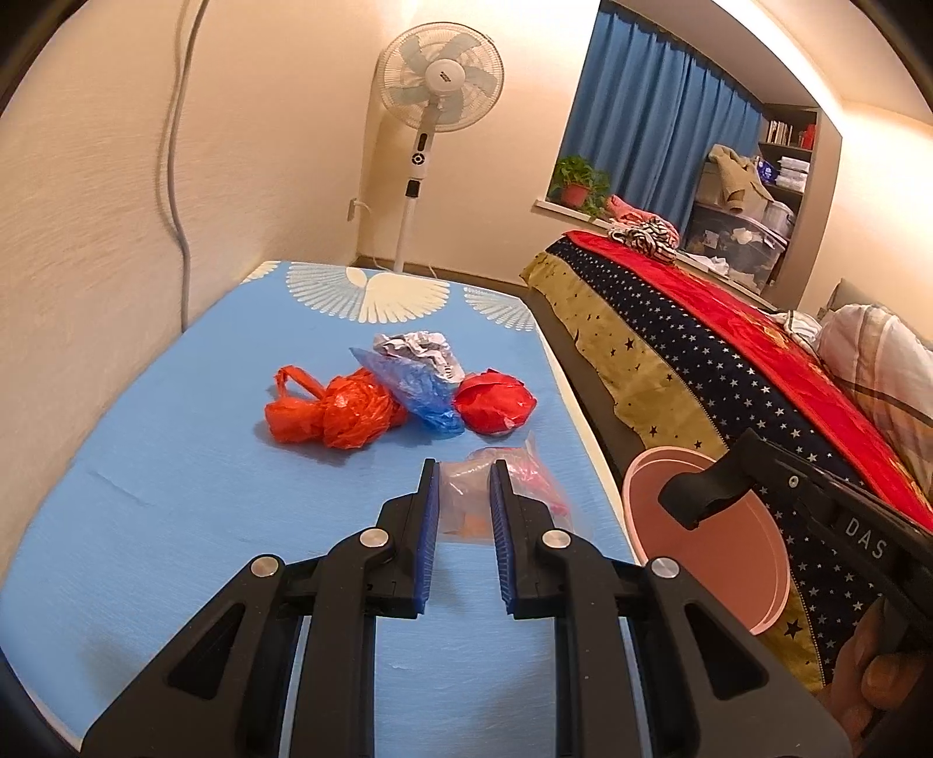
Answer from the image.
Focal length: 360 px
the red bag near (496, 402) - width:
7.4 cm
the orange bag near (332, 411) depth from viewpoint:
23.6 cm
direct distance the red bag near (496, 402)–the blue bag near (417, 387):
8.8 cm
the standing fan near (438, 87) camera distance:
88.8 cm
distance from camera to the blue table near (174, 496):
18.0 cm
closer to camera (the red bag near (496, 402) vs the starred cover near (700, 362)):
the red bag
